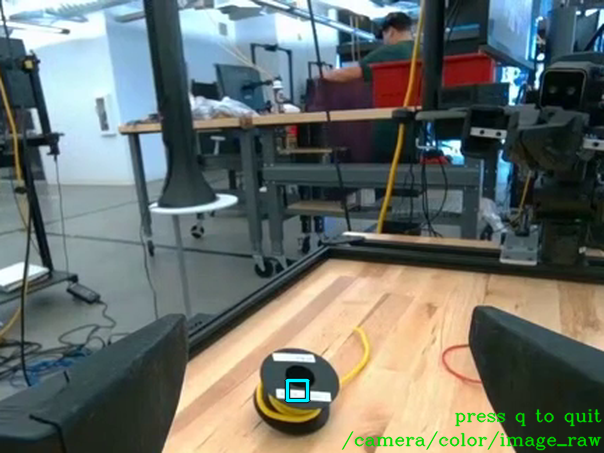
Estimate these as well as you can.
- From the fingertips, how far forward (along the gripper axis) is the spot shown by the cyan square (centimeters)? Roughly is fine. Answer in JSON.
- {"value_cm": 21}
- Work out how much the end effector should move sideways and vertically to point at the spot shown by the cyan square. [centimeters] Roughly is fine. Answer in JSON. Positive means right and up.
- {"right_cm": 0, "up_cm": -17}
